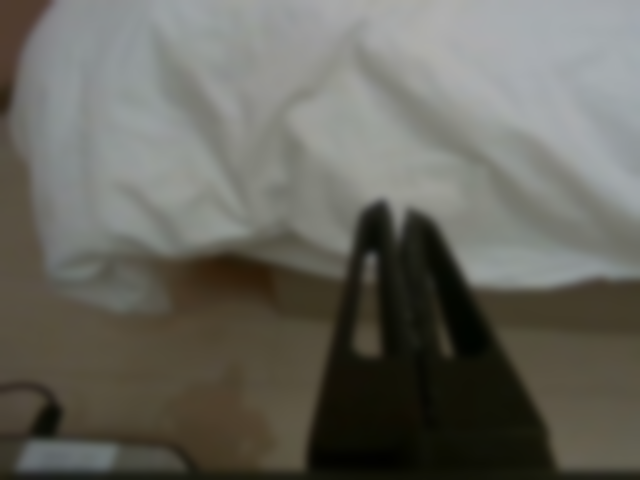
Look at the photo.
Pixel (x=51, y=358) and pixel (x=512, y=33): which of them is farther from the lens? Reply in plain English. Ranking pixel (x=51, y=358) and pixel (x=512, y=33) by depth, the farther comes out as pixel (x=51, y=358).
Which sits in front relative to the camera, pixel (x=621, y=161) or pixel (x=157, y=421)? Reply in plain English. In the comparison between pixel (x=621, y=161) and pixel (x=157, y=421), the closer to the camera is pixel (x=621, y=161).
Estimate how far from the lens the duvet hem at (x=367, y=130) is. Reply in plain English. The estimated depth of the duvet hem at (x=367, y=130) from the camera is 376mm.
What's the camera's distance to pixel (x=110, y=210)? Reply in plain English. In camera coordinates, pixel (x=110, y=210) has a depth of 418mm.
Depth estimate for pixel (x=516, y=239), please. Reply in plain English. The distance between the lens and pixel (x=516, y=239) is 417mm.
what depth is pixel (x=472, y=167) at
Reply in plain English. Pixel (x=472, y=167) is at a depth of 368mm.
